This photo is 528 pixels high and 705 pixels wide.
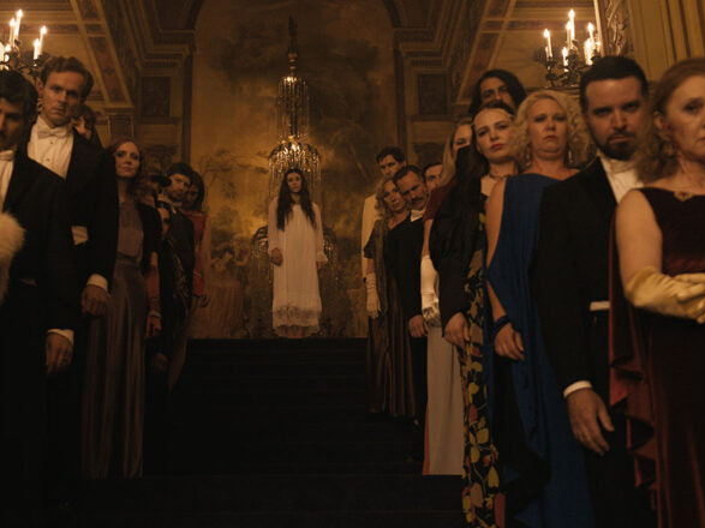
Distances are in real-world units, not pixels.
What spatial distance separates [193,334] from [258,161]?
11.6 feet

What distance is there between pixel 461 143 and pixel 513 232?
4.68ft

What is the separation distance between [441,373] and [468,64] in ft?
30.6

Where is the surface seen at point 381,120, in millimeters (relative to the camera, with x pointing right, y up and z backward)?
(531, 2684, -14281)

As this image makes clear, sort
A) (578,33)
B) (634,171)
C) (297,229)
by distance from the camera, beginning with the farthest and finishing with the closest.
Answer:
(578,33) → (297,229) → (634,171)

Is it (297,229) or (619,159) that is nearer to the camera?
(619,159)

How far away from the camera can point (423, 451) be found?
4.77 metres

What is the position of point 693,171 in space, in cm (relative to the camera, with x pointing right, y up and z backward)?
(93, 25, -216)

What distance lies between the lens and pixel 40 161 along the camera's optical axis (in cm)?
342

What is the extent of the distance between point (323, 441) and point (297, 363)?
6.80 feet

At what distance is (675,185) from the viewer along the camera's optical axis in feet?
7.03

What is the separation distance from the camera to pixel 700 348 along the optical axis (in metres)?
1.91

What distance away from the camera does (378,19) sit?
1491cm

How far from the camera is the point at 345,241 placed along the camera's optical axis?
44.4ft

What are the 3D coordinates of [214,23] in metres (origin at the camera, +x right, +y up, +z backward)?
(-2.69, 4.70, -14.64)

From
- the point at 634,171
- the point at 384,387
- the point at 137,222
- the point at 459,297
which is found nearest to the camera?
the point at 634,171

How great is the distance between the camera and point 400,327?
5.54 m

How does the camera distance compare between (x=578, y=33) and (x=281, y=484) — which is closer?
(x=281, y=484)

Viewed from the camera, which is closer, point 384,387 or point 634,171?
point 634,171

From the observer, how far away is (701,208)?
204 cm

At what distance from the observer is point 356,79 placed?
14.5m

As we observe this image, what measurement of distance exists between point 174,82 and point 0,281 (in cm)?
1209

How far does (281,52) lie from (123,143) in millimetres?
10658
